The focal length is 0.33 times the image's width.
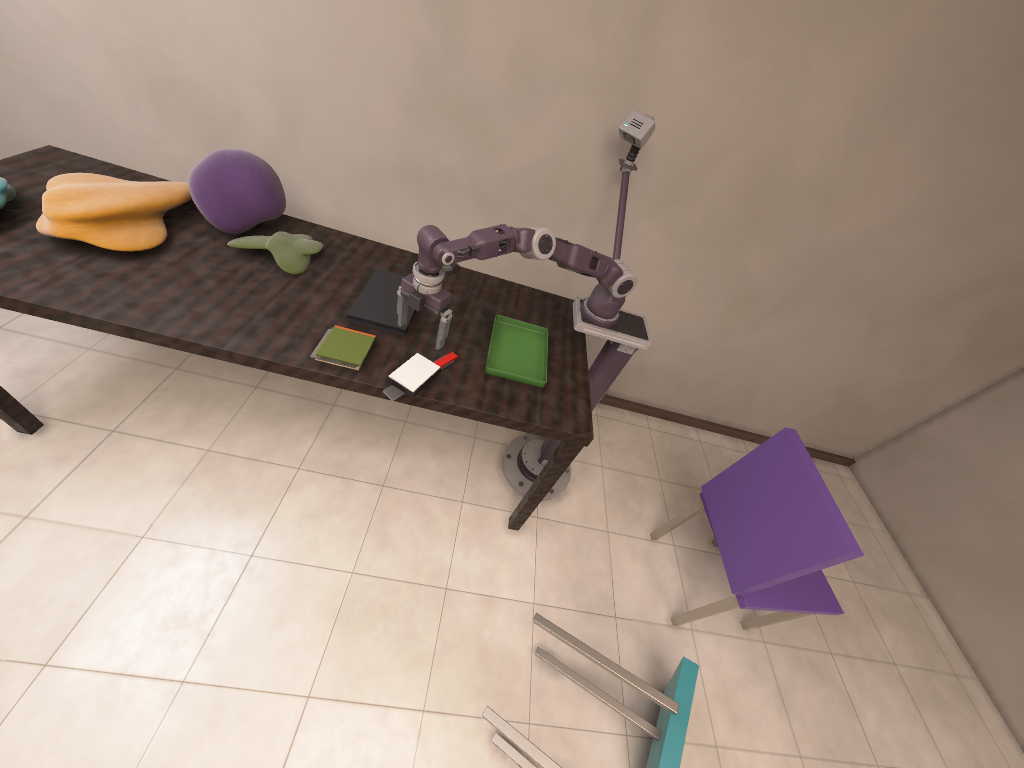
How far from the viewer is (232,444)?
1584 mm

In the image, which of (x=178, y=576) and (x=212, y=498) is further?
(x=212, y=498)

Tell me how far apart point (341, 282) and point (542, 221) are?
0.86m

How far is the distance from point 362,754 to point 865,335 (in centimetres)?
271.9

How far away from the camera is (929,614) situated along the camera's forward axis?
199.5 centimetres

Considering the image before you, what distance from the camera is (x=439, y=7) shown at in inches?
45.10

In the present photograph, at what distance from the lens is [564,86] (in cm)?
125.8

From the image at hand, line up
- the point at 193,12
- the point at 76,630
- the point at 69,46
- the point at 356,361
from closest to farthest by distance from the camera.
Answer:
the point at 356,361
the point at 76,630
the point at 193,12
the point at 69,46

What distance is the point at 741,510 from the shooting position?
1.31 metres

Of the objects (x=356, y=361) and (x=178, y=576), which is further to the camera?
(x=178, y=576)

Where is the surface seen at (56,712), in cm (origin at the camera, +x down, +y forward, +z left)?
(88.9, 100.2, 123.3)

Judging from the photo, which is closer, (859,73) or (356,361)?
(356,361)

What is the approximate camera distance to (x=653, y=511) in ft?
6.38

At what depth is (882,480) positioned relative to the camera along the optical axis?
2.42 metres

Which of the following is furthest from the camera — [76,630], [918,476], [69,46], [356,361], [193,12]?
[918,476]

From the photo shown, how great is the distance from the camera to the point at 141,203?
1.12m

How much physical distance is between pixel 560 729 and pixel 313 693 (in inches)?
32.37

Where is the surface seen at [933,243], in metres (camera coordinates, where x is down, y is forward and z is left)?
(-0.579, 1.525, -1.736)

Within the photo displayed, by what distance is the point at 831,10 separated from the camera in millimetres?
1081

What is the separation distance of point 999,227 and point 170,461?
3.41 meters

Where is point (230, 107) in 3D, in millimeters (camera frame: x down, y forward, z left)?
(-1034, 1385, 1053)

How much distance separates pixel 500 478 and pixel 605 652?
2.674 ft

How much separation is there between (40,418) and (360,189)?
1544 mm
